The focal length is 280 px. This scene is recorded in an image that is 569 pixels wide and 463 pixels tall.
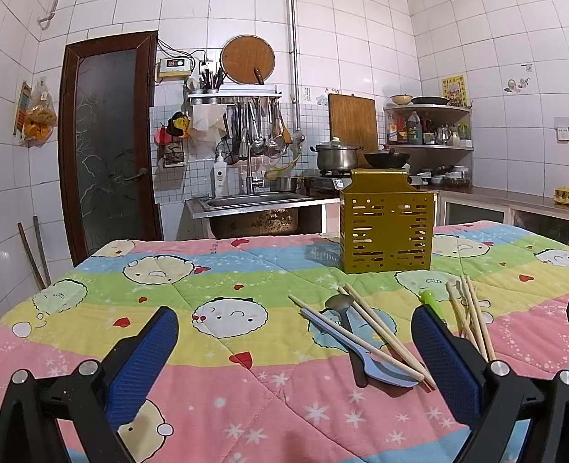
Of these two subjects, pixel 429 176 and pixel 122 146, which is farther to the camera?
pixel 429 176

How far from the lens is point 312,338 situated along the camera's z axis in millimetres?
280

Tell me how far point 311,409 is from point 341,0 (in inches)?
103.53

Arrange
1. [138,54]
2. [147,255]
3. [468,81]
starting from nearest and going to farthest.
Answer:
[147,255], [138,54], [468,81]

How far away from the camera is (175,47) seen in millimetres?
1426

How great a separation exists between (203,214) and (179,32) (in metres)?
1.279

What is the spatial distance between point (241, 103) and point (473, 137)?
5.958ft

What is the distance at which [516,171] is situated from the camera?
1.538 m

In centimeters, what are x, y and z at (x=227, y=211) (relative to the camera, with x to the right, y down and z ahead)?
(-24.0, -8.6, 118.3)

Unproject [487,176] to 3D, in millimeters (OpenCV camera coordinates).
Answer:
(1595, -433, 1794)

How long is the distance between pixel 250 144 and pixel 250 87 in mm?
389

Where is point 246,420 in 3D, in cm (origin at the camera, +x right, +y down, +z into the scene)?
(-2.9, 14.0, 17.5)

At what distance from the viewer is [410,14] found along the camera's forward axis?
2.018 meters

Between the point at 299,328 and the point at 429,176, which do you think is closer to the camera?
the point at 299,328

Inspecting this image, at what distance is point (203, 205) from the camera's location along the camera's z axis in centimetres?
135.1

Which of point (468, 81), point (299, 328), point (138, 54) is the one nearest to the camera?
point (299, 328)

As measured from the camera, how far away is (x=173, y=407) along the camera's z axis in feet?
0.602

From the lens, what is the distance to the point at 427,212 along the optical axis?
0.417 meters

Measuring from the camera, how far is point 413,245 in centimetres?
43.0

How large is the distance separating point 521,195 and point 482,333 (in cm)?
181.5

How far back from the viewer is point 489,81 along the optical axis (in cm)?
154.6

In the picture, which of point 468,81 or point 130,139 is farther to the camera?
point 468,81

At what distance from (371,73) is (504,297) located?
7.301 feet
